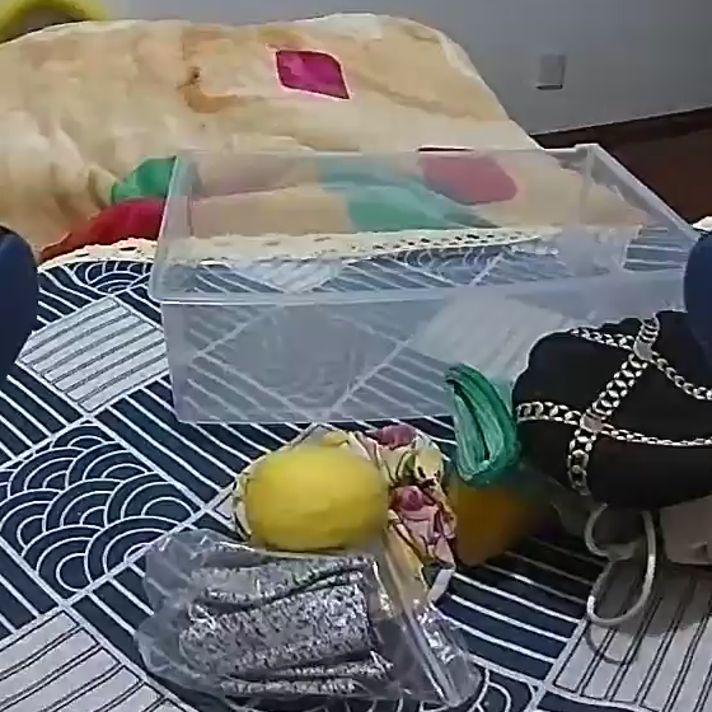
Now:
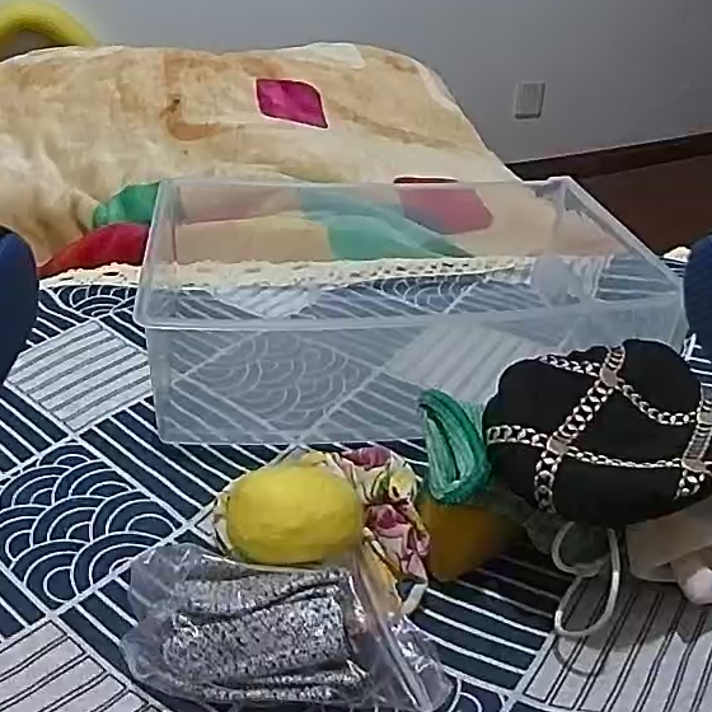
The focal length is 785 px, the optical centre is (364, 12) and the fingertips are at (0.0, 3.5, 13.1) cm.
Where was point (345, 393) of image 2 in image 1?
[368, 368]
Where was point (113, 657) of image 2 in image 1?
[128, 649]
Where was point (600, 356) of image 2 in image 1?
[634, 329]
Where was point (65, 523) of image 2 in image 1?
[79, 507]
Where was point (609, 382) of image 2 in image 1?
[644, 355]
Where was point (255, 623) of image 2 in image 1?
[275, 613]
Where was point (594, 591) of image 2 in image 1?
[628, 576]
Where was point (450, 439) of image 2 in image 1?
[479, 416]
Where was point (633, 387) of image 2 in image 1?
[668, 361]
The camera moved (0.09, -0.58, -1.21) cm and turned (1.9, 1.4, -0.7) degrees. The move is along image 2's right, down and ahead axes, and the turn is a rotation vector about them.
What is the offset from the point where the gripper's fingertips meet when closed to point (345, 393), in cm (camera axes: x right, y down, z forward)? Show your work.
Same point in image 1: (368, 368)
Lens distortion: too large to triangulate
Depth by eye ≈ 31.5 cm
Right of the camera ≈ -0.9 cm
Down from the camera ≈ 16.7 cm
Offset = (right, down, depth) - fingertips = (-0.9, 16.7, 31.5) - (0.0, 3.5, 13.1) = (-0.9, 13.2, 18.4) cm
Is that point where the fingertips would close? no
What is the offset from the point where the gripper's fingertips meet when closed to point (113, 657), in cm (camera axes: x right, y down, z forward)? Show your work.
Same point in image 1: (128, 649)
Lens distortion: too large to triangulate
Depth by eye ≈ 19.1 cm
Right of the camera ≈ -8.7 cm
Down from the camera ≈ 22.3 cm
Offset = (right, down, depth) - fingertips = (-8.7, 22.3, 19.1) - (0.0, 3.5, 13.1) = (-8.7, 18.8, 6.0) cm
Is that point where the fingertips would close? no
